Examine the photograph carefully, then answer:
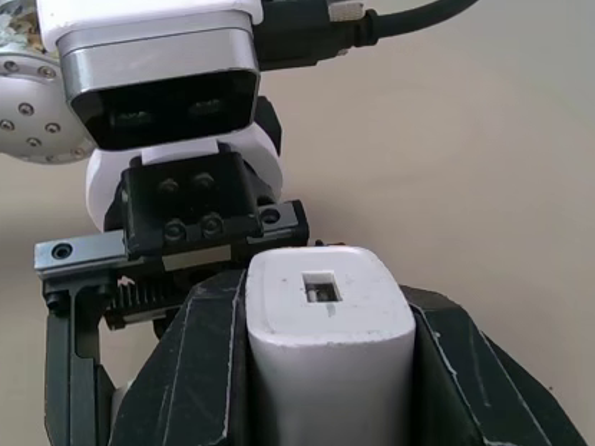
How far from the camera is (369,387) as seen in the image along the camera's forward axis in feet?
0.228

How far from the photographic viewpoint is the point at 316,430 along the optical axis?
70 mm

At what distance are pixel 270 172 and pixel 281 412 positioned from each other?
0.131 m

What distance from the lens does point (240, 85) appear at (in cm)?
12.5

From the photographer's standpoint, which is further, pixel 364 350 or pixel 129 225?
pixel 129 225

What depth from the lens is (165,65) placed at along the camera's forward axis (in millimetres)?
114

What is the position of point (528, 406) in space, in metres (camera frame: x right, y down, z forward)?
(0.025, 0.020, 0.063)

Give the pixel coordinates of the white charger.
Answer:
(327,382)

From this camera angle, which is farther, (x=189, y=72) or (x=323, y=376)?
(x=189, y=72)

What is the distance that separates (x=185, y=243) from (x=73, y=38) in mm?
58

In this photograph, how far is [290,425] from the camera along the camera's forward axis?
71 millimetres

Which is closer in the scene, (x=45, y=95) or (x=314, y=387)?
(x=314, y=387)

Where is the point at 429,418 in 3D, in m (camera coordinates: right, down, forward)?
(0.016, 0.024, 0.069)

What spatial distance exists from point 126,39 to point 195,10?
15 millimetres

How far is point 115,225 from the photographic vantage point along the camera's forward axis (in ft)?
0.592

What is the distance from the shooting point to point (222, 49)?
0.116m

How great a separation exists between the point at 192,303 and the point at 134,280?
0.287ft

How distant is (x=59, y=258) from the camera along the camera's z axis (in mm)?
152
